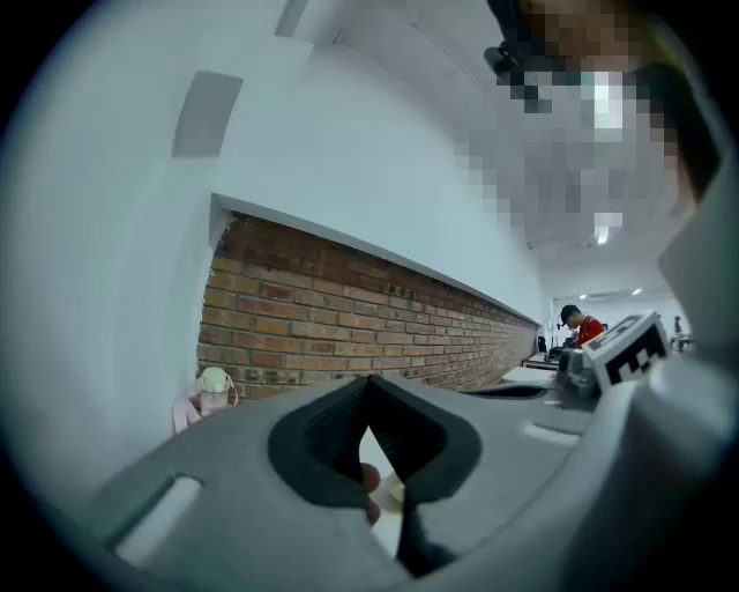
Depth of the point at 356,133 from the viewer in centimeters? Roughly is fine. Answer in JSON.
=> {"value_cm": 58}
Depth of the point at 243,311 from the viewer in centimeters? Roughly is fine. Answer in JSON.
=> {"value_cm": 49}
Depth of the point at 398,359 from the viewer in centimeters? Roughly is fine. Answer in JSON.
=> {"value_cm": 82}
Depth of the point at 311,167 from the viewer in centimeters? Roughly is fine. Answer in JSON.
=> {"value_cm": 48}
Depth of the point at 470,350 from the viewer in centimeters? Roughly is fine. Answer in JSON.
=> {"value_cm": 121}
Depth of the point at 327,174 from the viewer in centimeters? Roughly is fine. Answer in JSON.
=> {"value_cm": 51}
